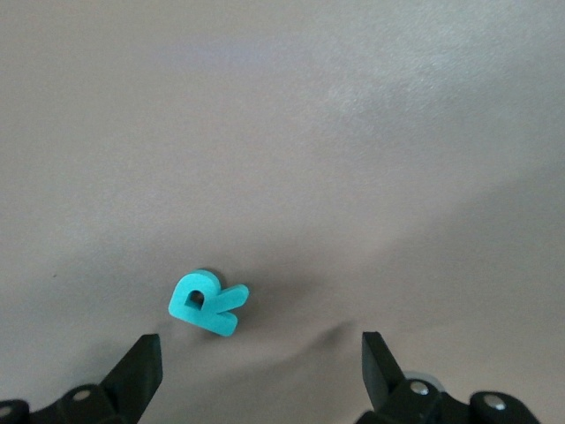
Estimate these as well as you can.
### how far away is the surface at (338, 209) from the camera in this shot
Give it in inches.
7in

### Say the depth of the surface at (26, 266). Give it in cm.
17cm

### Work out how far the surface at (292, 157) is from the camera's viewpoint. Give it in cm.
16cm

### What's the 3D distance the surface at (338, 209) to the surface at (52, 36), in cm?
16cm

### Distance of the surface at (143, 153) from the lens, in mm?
165mm

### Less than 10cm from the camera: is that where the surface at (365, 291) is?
No

